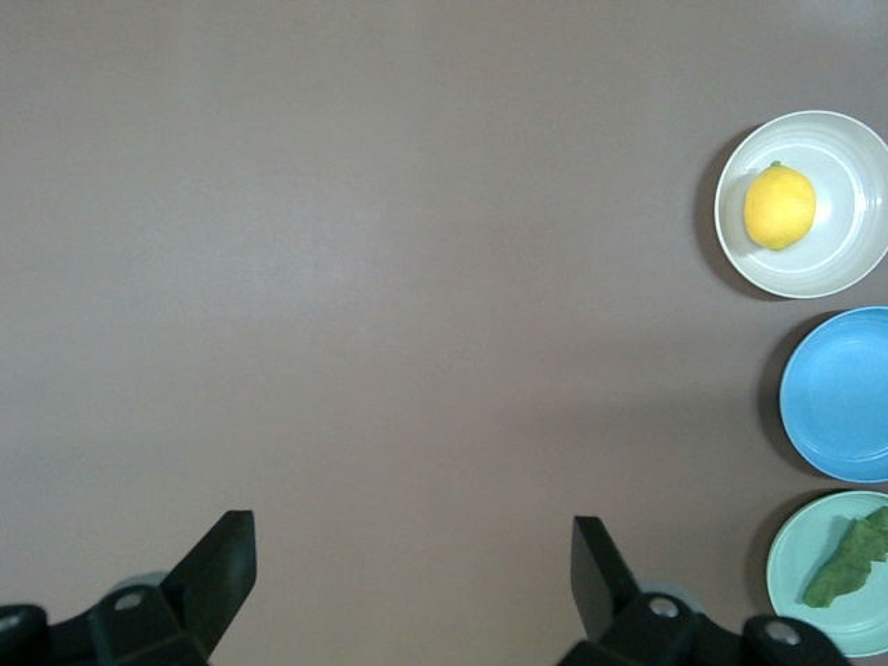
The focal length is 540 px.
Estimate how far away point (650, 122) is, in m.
0.59
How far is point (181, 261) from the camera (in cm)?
61.7
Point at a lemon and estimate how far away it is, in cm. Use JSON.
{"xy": [781, 200], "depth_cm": 53.4}
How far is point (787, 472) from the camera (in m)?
0.62
